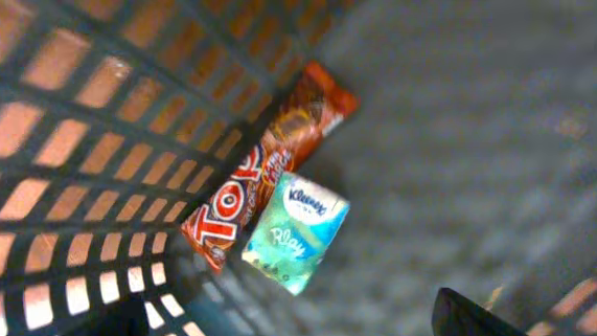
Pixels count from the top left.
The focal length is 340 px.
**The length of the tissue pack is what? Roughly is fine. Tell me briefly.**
I make the tissue pack about 8 cm.

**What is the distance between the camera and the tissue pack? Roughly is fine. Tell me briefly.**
It's roughly 24 cm from the lens.

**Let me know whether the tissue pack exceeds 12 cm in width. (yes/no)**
no

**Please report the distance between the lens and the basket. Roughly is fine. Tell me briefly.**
The camera is 17 cm from the basket.

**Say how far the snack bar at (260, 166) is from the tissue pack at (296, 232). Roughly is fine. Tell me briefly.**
~6 cm

